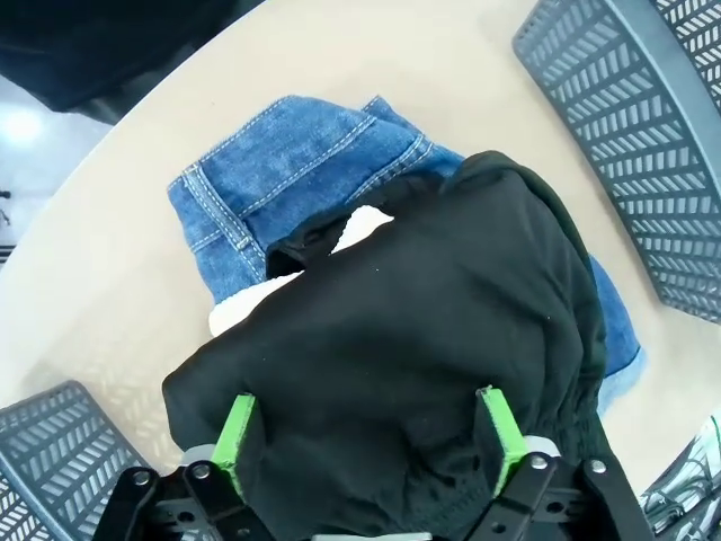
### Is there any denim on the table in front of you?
Yes, there is blue denim.

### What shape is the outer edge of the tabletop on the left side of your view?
The edge of the tabletop is curved.

### Estimate the distance from the camera to the black fabric at [428, 327]. Round it. Spell it out.
Thirteen centimetres

### Work out how far pixel [420, 517] is from the black fabric at [428, 327]. Round it. Spell it out.
Nine centimetres

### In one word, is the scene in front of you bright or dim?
Bright

### Which object, pixel [478, 488] or pixel [225, 277], has more distance to the camera?
Pixel [225, 277]

